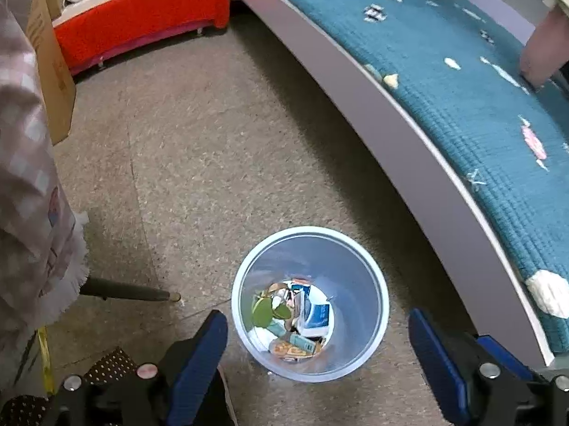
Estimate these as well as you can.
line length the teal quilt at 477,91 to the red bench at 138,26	1282mm
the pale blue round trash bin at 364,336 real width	247mm
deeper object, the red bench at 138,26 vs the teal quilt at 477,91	the red bench
